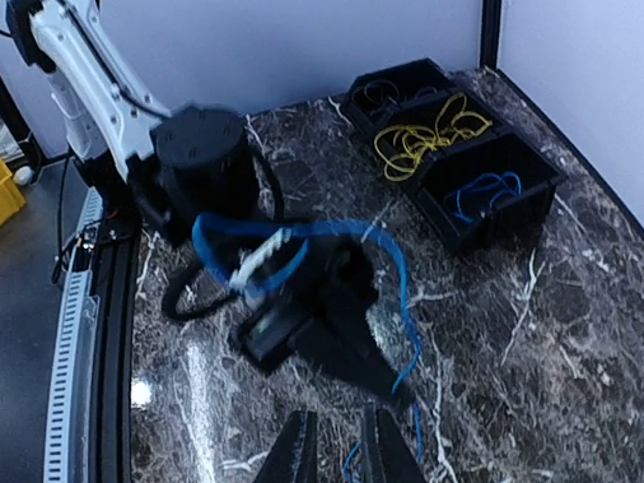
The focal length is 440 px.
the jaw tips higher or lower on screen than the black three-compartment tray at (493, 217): lower
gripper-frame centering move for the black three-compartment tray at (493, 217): 7.1 inches to the right, then 5.3 inches down
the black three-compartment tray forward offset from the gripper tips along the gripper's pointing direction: 14.7 inches
